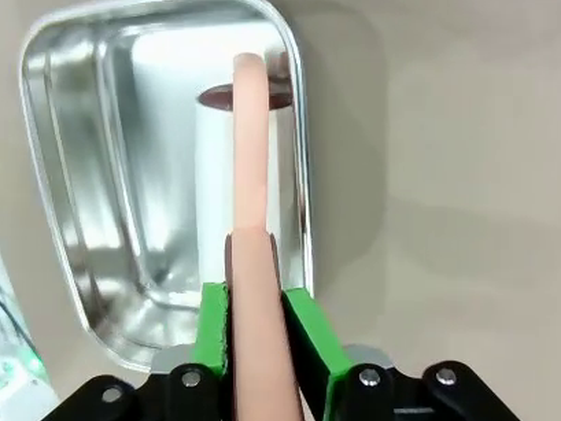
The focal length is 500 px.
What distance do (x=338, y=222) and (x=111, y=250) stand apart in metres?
0.13

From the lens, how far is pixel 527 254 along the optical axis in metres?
0.23

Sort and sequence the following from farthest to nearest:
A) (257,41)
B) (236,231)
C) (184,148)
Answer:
(184,148) → (257,41) → (236,231)

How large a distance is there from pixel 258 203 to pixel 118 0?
0.10 meters

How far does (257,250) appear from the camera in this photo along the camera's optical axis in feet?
0.52

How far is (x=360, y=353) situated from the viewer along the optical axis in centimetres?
12.5

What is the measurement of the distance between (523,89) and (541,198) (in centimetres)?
5.4

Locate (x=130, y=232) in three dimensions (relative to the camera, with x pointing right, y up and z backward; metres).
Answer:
(-0.086, -0.013, -0.278)

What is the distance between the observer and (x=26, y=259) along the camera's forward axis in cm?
32.2

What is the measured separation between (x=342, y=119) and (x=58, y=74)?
0.450ft

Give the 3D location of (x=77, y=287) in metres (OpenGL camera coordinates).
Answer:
(-0.106, -0.041, -0.243)

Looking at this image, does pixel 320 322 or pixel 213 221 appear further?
pixel 213 221

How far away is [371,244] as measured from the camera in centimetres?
25.1

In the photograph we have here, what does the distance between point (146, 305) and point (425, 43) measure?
212 mm

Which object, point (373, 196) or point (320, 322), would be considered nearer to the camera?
point (320, 322)

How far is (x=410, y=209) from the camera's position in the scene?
0.24 meters

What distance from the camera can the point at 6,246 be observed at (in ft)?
1.06

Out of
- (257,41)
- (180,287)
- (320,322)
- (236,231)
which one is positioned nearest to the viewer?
(320,322)

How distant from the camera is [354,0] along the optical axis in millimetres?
204

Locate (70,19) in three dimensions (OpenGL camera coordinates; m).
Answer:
(-0.087, 0.079, -0.184)

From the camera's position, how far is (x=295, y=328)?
13.7 cm

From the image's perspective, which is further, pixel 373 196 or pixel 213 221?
pixel 373 196

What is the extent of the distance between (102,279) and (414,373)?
0.618 ft
